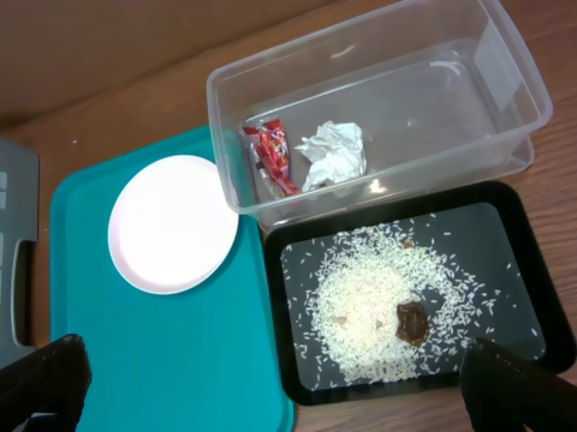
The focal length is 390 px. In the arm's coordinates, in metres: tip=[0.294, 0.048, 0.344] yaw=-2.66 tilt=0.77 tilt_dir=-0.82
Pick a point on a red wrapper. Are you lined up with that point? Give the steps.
Red wrapper: at (273, 153)
Where the gripper would land, going straight down: (355, 341)
Error right in the picture ≈ -0.088 m
Error up in the picture ≈ 0.228 m
Picture right, in the arm's axes = (cos(yaw), sin(yaw)) = (cos(-2.66), sin(-2.66)) = (-0.886, -0.463)
Picture up, in the arm's axes = (-sin(yaw), cos(yaw)) = (0.463, -0.886)
Move = error right × picture right + error up × picture up = -0.088 × (-0.886, -0.463) + 0.228 × (0.463, -0.886) = (0.184, -0.161) m
Goal = tip + move = (0.294, 0.048) + (0.184, -0.161) = (0.478, -0.113) m
Distance to move = √(0.184² + (-0.161)²) = 0.244 m
Lined up (within 0.02 m)? 0.244 ≥ 0.02, so no
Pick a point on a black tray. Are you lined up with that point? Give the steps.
Black tray: at (523, 252)
Where the gripper would land, going straight down: (355, 341)
Error right in the picture ≈ 0.174 m
Error up in the picture ≈ 0.086 m
Picture right, in the arm's axes = (cos(yaw), sin(yaw)) = (cos(-2.66), sin(-2.66)) = (-0.886, -0.463)
Picture up, in the arm's axes = (-sin(yaw), cos(yaw)) = (0.463, -0.886)
Move = error right × picture right + error up × picture up = 0.174 × (-0.886, -0.463) + 0.086 × (0.463, -0.886) = (-0.114, -0.157) m
Goal = tip + move = (0.294, 0.048) + (-0.114, -0.157) = (0.180, -0.109) m
Distance to move = √((-0.114)² + (-0.157)²) = 0.194 m
Lined up (within 0.02 m)? 0.194 ≥ 0.02, so no
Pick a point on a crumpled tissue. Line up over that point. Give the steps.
Crumpled tissue: at (332, 153)
Where the gripper would land, going straight down: (355, 341)
Error right in the picture ≈ -0.012 m
Error up in the picture ≈ 0.202 m
Picture right, in the arm's axes = (cos(yaw), sin(yaw)) = (cos(-2.66), sin(-2.66)) = (-0.886, -0.463)
Picture up, in the arm's axes = (-sin(yaw), cos(yaw)) = (0.463, -0.886)
Move = error right × picture right + error up × picture up = -0.012 × (-0.886, -0.463) + 0.202 × (0.463, -0.886) = (0.104, -0.173) m
Goal = tip + move = (0.294, 0.048) + (0.104, -0.173) = (0.398, -0.125) m
Distance to move = √(0.104² + (-0.173)²) = 0.202 m
Lined up already (within 0.02 m)? 0.202 ≥ 0.02, so no
